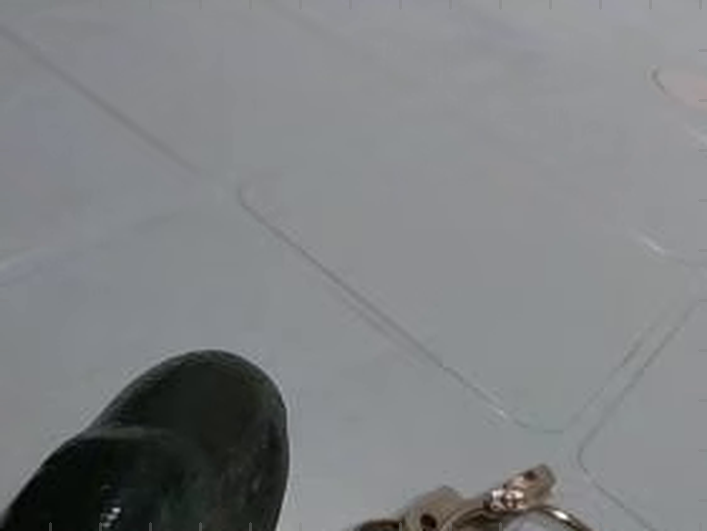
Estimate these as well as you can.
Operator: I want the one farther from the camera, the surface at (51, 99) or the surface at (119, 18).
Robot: the surface at (119, 18)
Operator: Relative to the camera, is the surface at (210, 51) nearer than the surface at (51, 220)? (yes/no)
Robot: no
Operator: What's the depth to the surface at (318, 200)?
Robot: 10.8 inches
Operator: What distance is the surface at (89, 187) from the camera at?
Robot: 10.0 inches
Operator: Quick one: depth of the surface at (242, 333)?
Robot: 8.6 inches
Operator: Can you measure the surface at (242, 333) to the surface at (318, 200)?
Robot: 2.6 inches
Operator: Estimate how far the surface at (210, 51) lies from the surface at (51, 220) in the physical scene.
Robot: 4.9 inches
